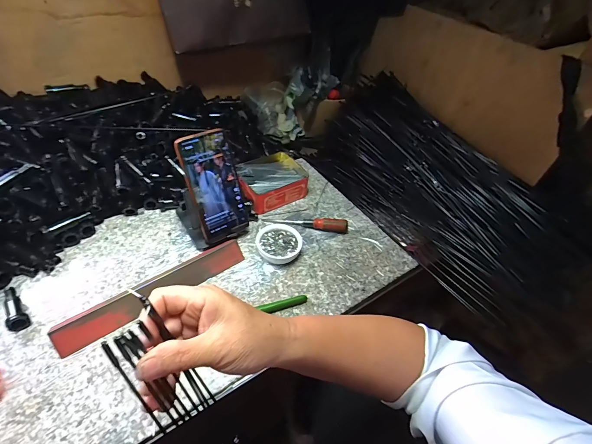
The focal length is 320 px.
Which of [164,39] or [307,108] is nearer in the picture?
[164,39]

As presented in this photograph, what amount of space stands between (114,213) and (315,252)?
0.359 metres

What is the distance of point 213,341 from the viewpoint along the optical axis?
23.7 centimetres

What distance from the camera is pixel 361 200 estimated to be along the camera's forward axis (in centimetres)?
66.4

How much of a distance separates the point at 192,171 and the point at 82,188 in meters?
0.222

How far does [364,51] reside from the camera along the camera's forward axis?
839 millimetres

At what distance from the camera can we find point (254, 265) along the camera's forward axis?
0.513 m

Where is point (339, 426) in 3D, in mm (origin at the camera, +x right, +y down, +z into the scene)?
(66, 307, 477)

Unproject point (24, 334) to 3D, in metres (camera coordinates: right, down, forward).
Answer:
(-0.346, 0.144, 0.403)

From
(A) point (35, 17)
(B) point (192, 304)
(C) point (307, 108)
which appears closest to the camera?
(B) point (192, 304)

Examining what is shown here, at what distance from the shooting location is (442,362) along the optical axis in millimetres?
353

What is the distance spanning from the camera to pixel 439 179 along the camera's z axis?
2.061 feet

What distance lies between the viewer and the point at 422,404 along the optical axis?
312 millimetres

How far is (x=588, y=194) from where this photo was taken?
0.696m

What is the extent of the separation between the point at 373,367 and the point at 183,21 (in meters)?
0.642

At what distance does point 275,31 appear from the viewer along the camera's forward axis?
2.112 feet

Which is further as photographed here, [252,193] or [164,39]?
[164,39]

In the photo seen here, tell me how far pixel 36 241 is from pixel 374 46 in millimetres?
846

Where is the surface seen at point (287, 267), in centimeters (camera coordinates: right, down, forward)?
(-1.3, 7.4, 51.5)

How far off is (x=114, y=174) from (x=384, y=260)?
0.483 metres

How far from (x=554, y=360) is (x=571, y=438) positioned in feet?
3.073

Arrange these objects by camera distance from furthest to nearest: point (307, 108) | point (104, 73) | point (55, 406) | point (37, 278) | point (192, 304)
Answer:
point (307, 108)
point (104, 73)
point (37, 278)
point (55, 406)
point (192, 304)

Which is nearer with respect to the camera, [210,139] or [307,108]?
[210,139]
